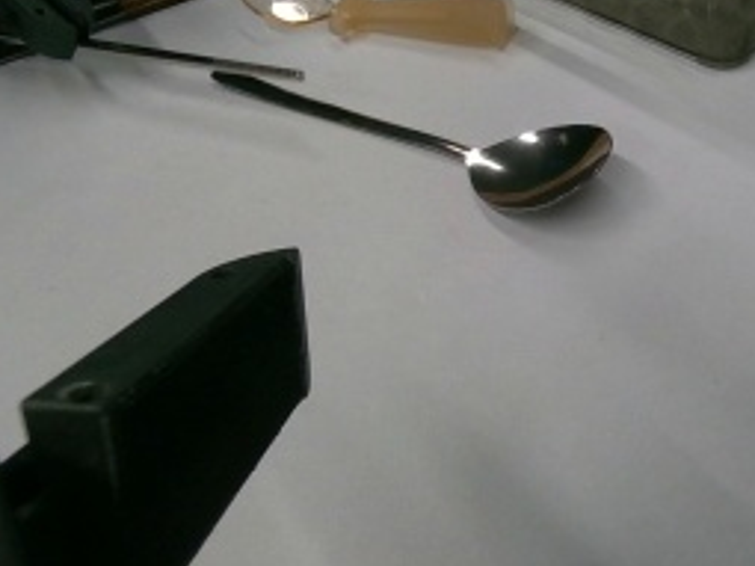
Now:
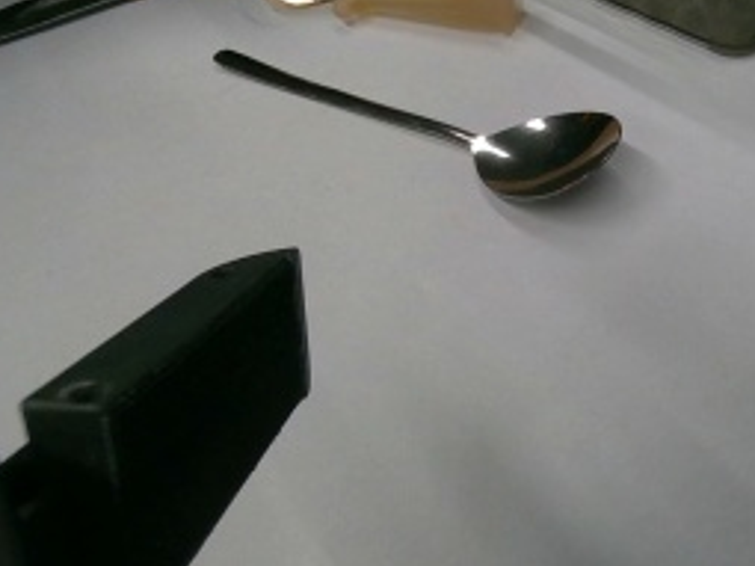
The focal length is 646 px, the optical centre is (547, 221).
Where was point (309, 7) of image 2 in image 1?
[305, 24]
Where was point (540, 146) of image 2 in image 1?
[533, 159]
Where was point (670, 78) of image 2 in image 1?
[660, 91]
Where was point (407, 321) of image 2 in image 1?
[404, 331]
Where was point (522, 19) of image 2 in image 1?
[514, 34]
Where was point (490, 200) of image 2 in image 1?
[484, 211]
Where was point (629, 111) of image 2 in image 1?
[619, 123]
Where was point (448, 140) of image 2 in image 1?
[444, 154]
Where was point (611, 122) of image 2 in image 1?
[602, 135]
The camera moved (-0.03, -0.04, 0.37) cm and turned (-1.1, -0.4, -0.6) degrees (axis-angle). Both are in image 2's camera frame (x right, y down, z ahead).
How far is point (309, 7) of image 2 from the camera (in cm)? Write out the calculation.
In image 1: (305, 24)
Lens distortion: small
Corrected for the turn = (305, 24) rotated by (1.1, 0.4, 0.6) degrees = (311, 8)
Shift in x = 311 - 309 = 2 px, too small to triangulate
Depth ≈ 27.9 cm
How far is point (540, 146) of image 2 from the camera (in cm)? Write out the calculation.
In image 1: (533, 159)
Lens distortion: small
Corrected for the turn = (533, 159) rotated by (1.1, 0.4, 0.6) degrees = (538, 146)
Shift in x = 538 - 540 = -2 px, too small to triangulate
Depth ≈ 18.3 cm
